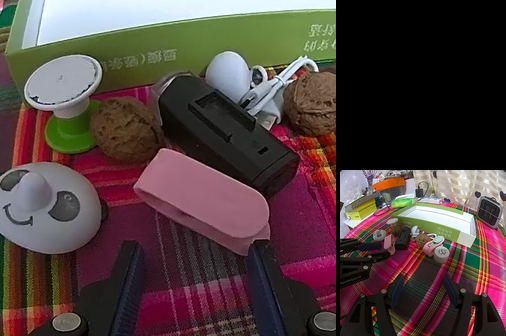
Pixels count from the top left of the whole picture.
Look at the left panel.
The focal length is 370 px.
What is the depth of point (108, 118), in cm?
14.3
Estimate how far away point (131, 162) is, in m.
0.155
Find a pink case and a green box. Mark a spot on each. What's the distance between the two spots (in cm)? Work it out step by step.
Pink case: at (201, 208), depth ≈ 11.8 cm
Green box: at (195, 47), depth ≈ 17.4 cm
Offset in the image plane ≈ 7.0 cm
Depth offset = 17.4 − 11.8 = 5.6 cm
Total distance = √(offset in the image plane² + depth offset²) = √(7.0² + 5.6²) = 9.0 cm
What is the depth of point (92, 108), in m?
0.154
